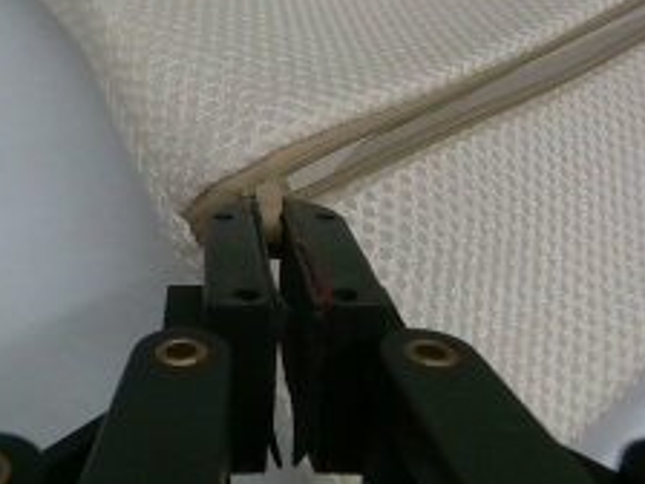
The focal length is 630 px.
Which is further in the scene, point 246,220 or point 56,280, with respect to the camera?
point 56,280

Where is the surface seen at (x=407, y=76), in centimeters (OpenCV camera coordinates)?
(2.4, -4.8, 18.7)

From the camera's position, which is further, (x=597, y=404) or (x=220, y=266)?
(x=597, y=404)

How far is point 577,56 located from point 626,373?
108 millimetres

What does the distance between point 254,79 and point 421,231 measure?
0.060m

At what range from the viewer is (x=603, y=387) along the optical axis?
0.555 ft

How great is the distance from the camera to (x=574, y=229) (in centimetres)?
18.9

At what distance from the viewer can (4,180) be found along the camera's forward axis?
16.4 cm

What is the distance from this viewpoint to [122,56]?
16.2cm

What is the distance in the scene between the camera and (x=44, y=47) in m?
0.190

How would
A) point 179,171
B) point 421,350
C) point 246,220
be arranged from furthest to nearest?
point 179,171
point 246,220
point 421,350

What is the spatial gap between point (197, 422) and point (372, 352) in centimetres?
2.6

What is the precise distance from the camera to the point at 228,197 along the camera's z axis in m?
0.139

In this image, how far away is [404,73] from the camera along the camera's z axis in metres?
0.187

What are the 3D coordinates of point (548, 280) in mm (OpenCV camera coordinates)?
(58, 10, 178)

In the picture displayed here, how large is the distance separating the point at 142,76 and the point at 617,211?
141 mm

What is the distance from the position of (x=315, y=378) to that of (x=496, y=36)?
16.5 centimetres

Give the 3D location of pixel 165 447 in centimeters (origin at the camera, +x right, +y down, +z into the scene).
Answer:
(-1.5, 1.9, 5.7)

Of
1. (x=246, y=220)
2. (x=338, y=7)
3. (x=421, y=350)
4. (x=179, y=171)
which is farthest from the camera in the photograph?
(x=338, y=7)

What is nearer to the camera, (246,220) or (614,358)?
(246,220)

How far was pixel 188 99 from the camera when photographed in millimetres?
158

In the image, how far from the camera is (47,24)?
195mm

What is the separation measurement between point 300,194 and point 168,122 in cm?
3.8
